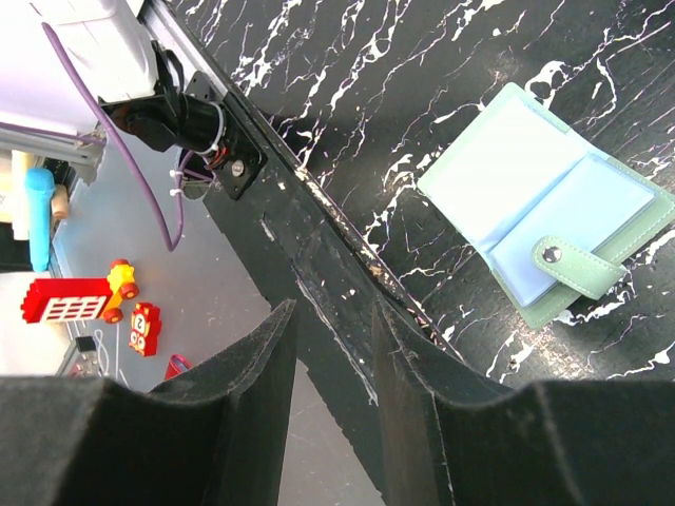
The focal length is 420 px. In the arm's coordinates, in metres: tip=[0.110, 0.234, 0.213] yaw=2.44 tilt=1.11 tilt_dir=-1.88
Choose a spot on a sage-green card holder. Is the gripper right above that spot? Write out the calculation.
Sage-green card holder: pixel (552, 211)
Spot straight below the gripper: (500, 306)
Error right in the image ≈ 0.042 m
Error up in the image ≈ 0.063 m
Image right, in the arm's axes = (cos(yaw), sin(yaw)) = (cos(2.44), sin(2.44)) = (-0.764, 0.645)
Image up, in the arm's axes = (-sin(yaw), cos(yaw)) = (-0.645, -0.764)
Move = error right * image right + error up * image up = 0.042 * (-0.764, 0.645) + 0.063 * (-0.645, -0.764) = (-0.073, -0.021) m
New position = tip + move = (0.110, 0.234) + (-0.073, -0.021) = (0.037, 0.213) m
Length of the move = sqrt((-0.073)^2 + (-0.021)^2) = 0.076 m
Lined up (within 0.02 m)? 0.076 >= 0.02, so no
